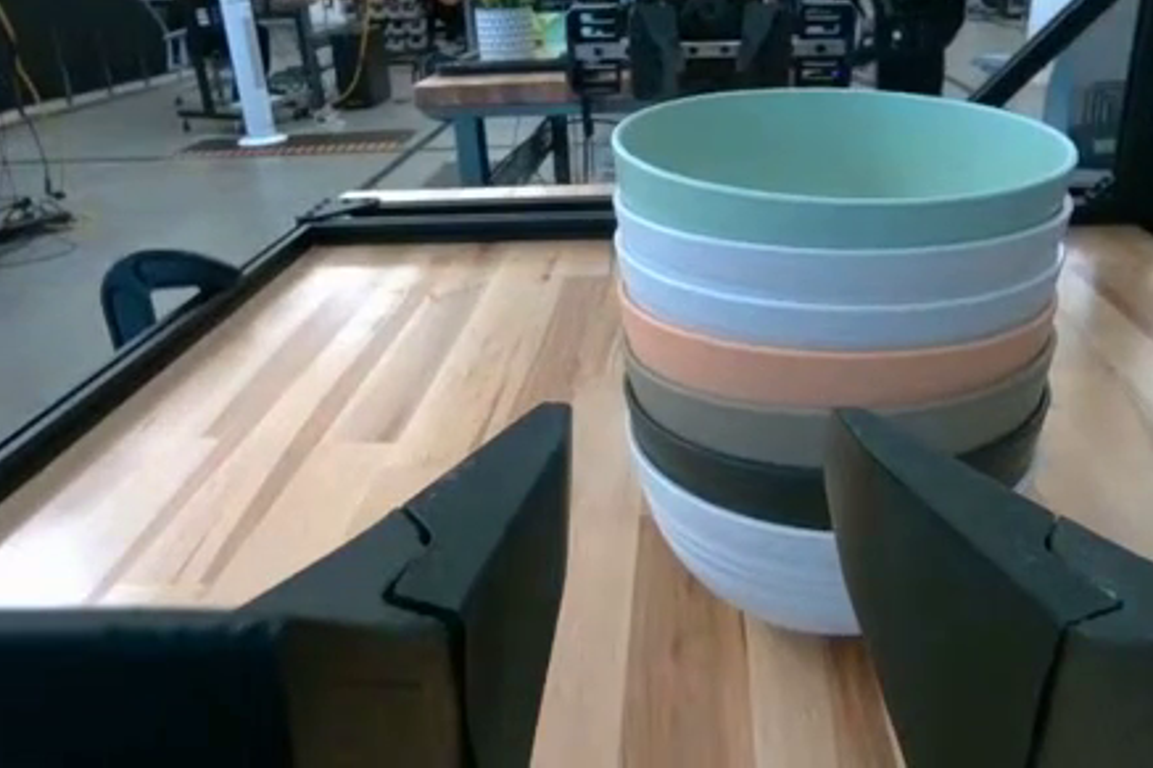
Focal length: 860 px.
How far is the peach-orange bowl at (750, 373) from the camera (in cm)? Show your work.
Physical size ≈ 12.5 cm
Opposite edges: (629, 344), (1032, 361)
Apparent size = √((1032 - 629)² + (361 - 344)²) = 403 px
Depth = focal length × physical size / apparent size = 860 × 12.5 / 403 = 26.7 cm
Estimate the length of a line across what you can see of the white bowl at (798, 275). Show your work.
Physical size ≈ 12.8 cm
Opposite edges: (631, 252), (1056, 252)
Apparent size = 1056 - 631 = 425 px
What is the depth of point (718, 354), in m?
0.252
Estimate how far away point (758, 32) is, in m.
0.514
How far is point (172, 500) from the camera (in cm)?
42.3
